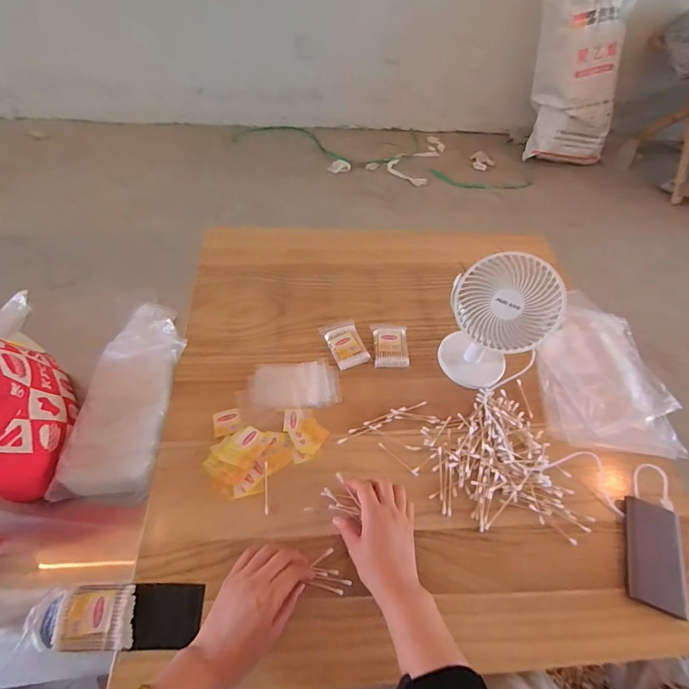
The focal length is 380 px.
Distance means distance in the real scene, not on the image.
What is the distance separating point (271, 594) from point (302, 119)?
226.2 cm

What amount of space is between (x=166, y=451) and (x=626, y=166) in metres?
2.703

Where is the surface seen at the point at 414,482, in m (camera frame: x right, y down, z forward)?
(0.099, 0.196, 0.541)

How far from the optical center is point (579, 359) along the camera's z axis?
26.95 inches

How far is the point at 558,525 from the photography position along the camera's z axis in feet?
1.727

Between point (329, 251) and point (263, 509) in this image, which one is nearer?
point (263, 509)

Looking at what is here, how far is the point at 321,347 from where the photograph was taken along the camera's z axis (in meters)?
0.661

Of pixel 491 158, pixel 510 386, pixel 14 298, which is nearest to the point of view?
pixel 510 386

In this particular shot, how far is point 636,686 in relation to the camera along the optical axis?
67.6cm

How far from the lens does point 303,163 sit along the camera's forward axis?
76.43 inches

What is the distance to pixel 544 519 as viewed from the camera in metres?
0.530

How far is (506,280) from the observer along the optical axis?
52.3cm

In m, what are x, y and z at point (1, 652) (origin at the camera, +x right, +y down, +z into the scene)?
(-0.411, 0.369, 0.457)

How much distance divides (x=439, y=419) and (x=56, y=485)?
55.4 cm

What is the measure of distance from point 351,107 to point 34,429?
217.2cm

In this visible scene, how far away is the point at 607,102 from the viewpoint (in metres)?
1.909

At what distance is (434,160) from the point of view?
2.016 m

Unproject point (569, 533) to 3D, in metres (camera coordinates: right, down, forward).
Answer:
(0.307, 0.257, 0.521)

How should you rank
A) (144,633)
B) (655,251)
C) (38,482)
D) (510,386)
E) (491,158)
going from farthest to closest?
(491,158) → (655,251) → (510,386) → (38,482) → (144,633)

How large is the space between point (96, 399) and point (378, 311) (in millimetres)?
491

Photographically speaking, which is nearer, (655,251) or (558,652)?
(558,652)

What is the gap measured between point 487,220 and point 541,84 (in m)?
0.890

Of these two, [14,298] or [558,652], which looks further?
[14,298]
